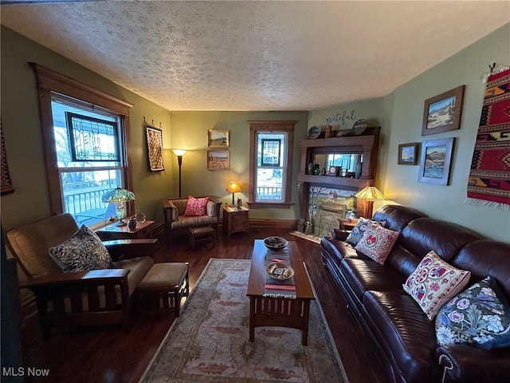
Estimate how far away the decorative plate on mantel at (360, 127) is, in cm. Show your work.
Edge pixels: (359, 118), (359, 134)
Physical size ≈ 26.0 cm
Size in pixels = 134 − 118 = 16 px
Focal length ≈ 210 px
Depth = focal length × physical size ÷ size in pixels = 210 × 26.0 ÷ 16 = 341.2 cm
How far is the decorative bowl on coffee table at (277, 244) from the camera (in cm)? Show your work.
Edge pixels: (264, 243), (287, 243)
Physical size ≈ 28.2 cm
Size in pixels = 287 − 264 = 23 px
Depth = focal length × physical size ÷ size in pixels = 210 × 28.2 ÷ 23 = 257.5 cm
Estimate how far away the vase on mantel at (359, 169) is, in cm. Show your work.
Edge pixels: (359, 161), (357, 178)
Physical size ≈ 27.9 cm
Size in pixels = √((359 − 357)² + (178 − 161)²) = 17 px
Depth = focal length × physical size ÷ size in pixels = 210 × 27.9 ÷ 17 = 344.6 cm
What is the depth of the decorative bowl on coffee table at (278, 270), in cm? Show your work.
Edge pixels: (265, 270), (294, 272)
Physical size ≈ 25.3 cm
Size in pixels = √((294 − 265)² + (272 − 270)²) = 29 px
Depth = focal length × physical size ÷ size in pixels = 210 × 25.3 ÷ 29 = 183.2 cm
